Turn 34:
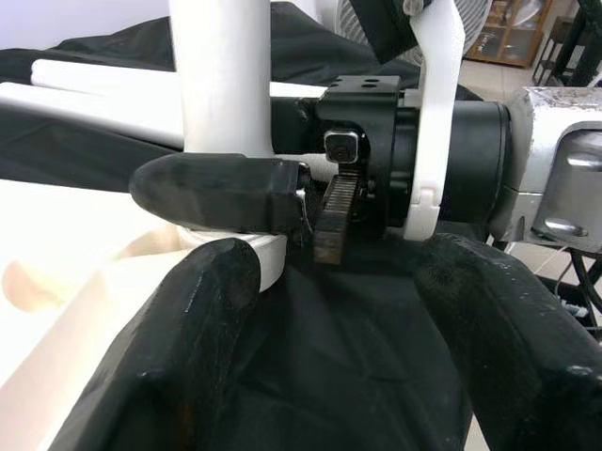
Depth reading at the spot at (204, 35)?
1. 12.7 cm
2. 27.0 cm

1. 12.7 cm

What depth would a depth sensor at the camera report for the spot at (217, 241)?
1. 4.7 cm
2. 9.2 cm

2. 9.2 cm

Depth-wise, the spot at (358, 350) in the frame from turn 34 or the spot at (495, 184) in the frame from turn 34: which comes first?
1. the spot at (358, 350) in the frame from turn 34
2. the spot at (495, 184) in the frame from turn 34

2. the spot at (495, 184) in the frame from turn 34

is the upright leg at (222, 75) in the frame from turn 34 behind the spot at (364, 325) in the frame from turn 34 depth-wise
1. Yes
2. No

2. No

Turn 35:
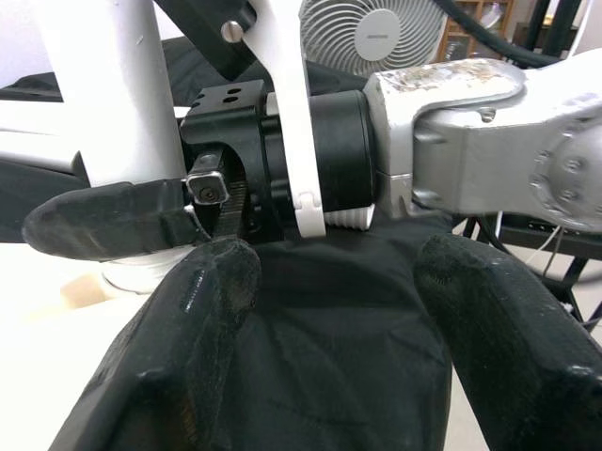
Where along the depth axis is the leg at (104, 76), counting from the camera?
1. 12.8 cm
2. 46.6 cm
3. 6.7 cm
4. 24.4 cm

1. 12.8 cm

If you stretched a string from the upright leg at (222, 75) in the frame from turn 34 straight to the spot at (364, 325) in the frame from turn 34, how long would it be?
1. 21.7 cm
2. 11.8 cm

2. 11.8 cm

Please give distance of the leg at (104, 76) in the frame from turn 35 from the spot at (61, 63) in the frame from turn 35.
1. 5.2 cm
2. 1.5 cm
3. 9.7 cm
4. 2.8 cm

2. 1.5 cm

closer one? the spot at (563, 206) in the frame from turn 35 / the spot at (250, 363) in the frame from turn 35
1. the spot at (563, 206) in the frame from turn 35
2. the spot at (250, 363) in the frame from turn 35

1. the spot at (563, 206) in the frame from turn 35

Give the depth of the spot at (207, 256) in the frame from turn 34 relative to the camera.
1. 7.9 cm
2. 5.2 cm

1. 7.9 cm

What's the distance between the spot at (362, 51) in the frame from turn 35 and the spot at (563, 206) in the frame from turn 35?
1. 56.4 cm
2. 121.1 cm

1. 56.4 cm

